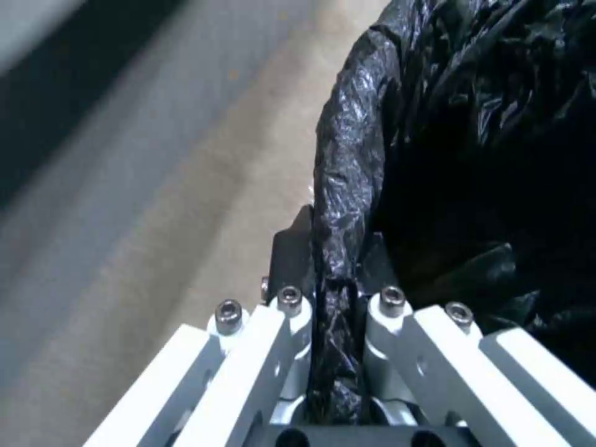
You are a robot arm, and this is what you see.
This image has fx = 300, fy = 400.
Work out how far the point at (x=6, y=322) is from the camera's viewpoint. 29.5 centimetres
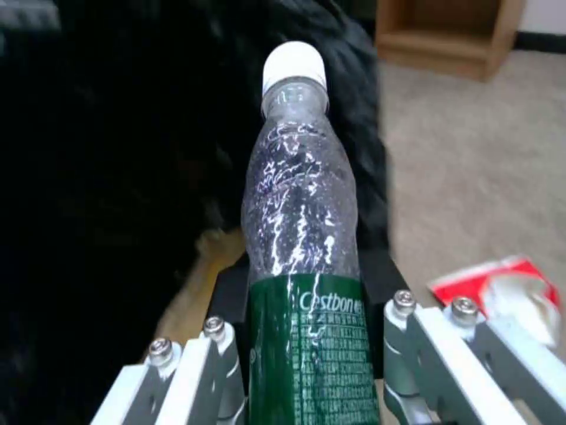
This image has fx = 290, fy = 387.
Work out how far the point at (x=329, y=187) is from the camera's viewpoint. 10.6 centimetres
